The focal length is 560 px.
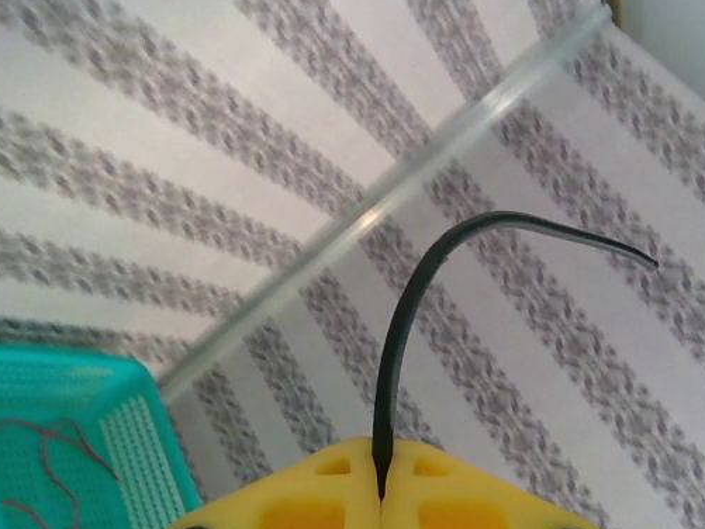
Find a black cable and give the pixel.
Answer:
(414,307)

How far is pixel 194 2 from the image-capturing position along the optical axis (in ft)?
1.641

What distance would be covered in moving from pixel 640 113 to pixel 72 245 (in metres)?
0.742

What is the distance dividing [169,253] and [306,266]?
0.229 meters

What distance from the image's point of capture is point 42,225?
2.001 feet

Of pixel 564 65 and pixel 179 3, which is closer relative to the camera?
pixel 179 3

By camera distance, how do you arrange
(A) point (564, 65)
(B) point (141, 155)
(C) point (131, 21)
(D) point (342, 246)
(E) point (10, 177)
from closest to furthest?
1. (C) point (131, 21)
2. (E) point (10, 177)
3. (B) point (141, 155)
4. (A) point (564, 65)
5. (D) point (342, 246)

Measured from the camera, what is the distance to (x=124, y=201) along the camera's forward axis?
0.643 metres

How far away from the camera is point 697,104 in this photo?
0.698 metres

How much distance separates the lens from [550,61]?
2.577ft

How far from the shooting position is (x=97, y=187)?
1.996 ft

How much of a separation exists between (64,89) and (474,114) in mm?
547

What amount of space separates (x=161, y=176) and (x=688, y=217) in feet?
2.121

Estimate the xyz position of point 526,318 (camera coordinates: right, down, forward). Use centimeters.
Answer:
(24.1, 7.5, 75.2)

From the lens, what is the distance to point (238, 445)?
93.3cm

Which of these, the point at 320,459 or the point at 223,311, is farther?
the point at 223,311

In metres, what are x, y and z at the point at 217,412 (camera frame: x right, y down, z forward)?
(-0.233, 0.257, 0.964)

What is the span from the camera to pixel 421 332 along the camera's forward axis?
0.819 m
